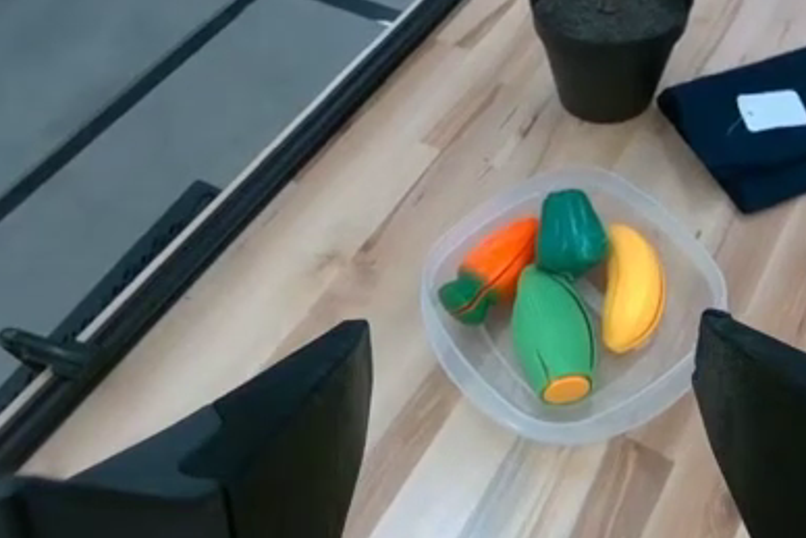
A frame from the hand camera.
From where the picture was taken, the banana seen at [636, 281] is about 43 centimeters away.
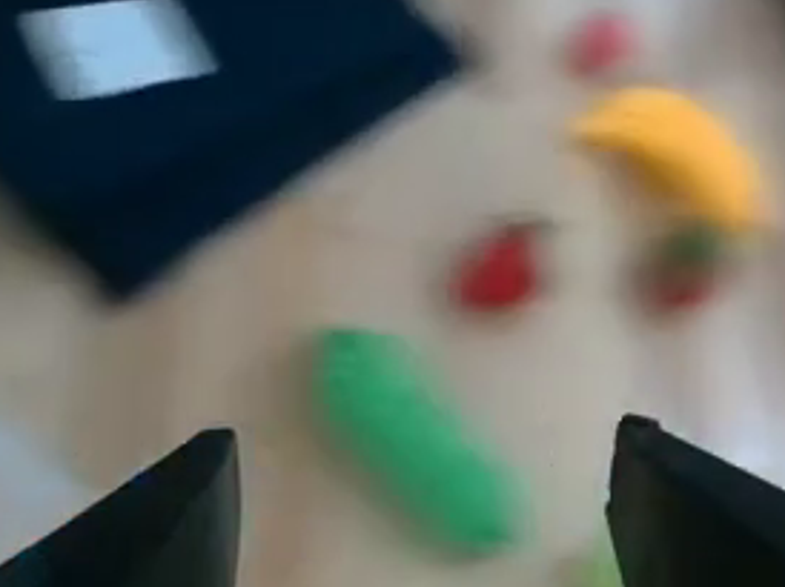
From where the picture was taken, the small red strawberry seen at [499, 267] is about 34 centimeters away.
